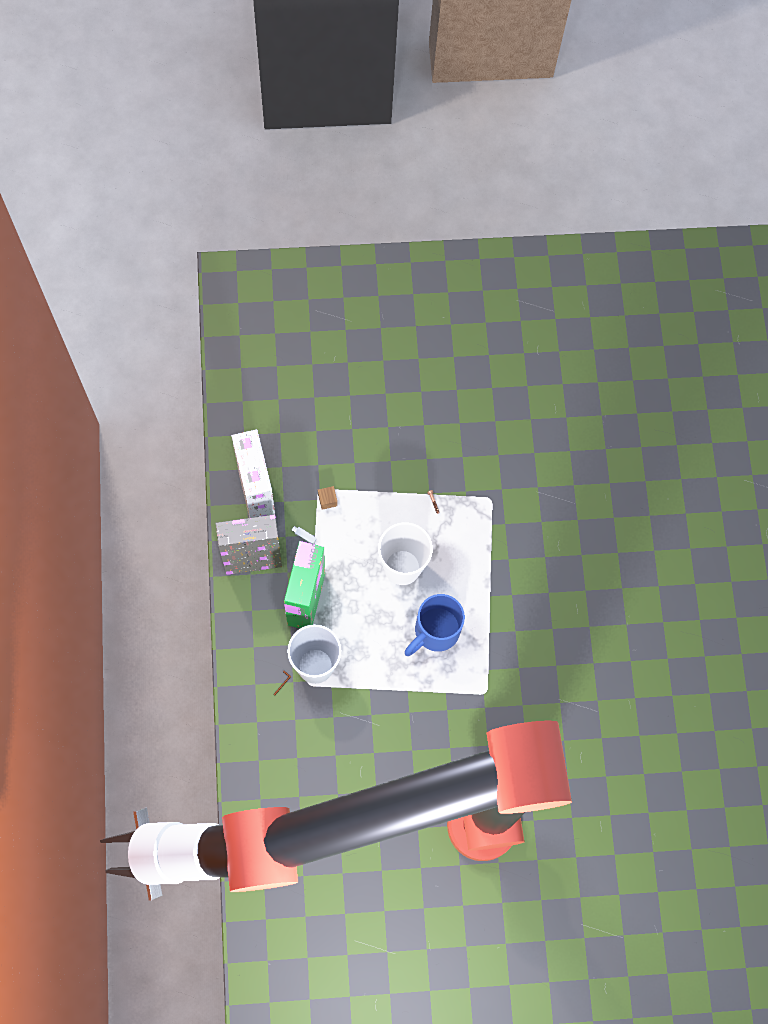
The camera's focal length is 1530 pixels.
Estimate depth: the box @ (305, 585). Answer in feet. 7.1
the depth at the cube @ (327, 498)? Answer in feet. 7.7
What distance is the mug @ (437, 624) from the camera at? Answer in feet. 7.6
At what distance from the camera does pixel (246, 815) appear? Answer in feet. 5.7
